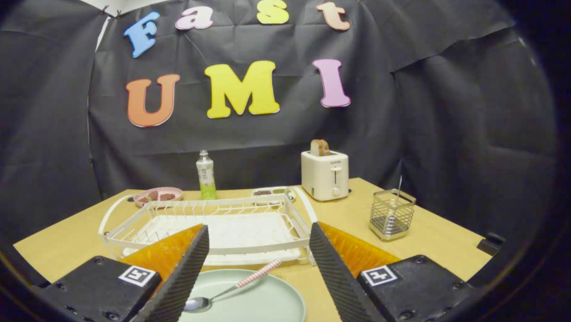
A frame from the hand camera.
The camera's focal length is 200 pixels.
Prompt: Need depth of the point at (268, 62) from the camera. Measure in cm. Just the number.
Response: 87.8

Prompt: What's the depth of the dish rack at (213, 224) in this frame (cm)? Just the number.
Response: 48.1

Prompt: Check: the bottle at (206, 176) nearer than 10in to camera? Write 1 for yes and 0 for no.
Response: 0

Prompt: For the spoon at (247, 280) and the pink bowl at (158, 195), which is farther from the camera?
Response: pink bowl

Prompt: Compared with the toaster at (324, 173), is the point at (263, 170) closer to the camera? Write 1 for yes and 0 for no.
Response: 0

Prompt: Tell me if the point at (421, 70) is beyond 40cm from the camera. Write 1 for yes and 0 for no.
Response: 1

